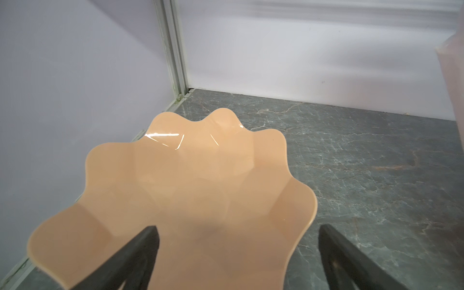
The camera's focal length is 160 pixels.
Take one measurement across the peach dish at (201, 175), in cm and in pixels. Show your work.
Physical size: about 23.7 cm
Opposite edges: (78, 199), (316, 199)
Size in the image = 316 - 78 = 238 px
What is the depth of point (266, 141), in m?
0.229
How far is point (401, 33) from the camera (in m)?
0.333
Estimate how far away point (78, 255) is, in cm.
13.7
